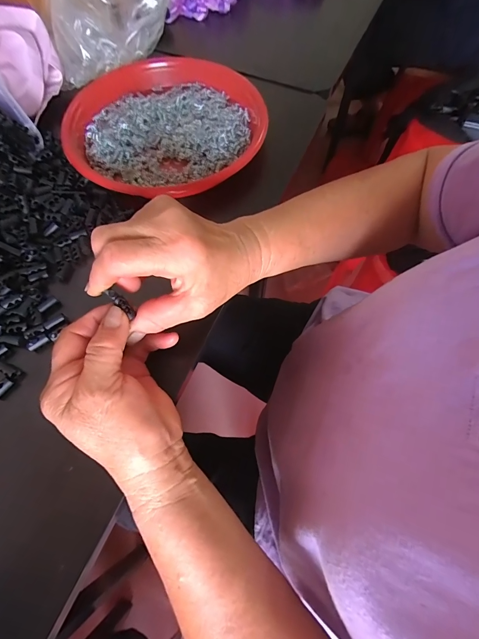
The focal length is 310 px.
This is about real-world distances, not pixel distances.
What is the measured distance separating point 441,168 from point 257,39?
23.32 inches

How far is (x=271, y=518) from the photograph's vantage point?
351 millimetres

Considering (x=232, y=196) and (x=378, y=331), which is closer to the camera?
(x=378, y=331)

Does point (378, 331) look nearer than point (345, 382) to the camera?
Yes

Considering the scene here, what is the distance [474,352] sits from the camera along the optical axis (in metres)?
0.18

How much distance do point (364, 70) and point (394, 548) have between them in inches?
53.46

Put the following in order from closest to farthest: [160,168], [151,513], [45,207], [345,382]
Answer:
[151,513] → [345,382] → [45,207] → [160,168]

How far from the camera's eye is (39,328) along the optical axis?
285mm

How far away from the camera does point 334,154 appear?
1666 mm

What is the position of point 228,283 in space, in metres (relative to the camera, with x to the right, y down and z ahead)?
(-0.008, -0.027, 0.235)

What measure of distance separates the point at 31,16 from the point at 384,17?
0.94 meters

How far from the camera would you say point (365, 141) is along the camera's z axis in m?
1.50

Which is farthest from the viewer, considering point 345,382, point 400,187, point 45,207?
point 45,207

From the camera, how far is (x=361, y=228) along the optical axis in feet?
0.96

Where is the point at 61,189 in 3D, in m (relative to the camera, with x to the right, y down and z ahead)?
(-0.196, -0.143, 0.342)

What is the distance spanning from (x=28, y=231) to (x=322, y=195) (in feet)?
0.98

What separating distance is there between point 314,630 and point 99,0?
0.71 metres

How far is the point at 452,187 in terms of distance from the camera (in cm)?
25.9

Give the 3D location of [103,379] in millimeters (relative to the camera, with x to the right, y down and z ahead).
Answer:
(-86, 38, 198)

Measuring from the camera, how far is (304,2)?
561 mm

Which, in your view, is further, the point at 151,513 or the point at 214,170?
the point at 214,170

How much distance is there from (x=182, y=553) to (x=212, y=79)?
530 millimetres

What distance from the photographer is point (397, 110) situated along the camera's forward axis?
118.6 cm
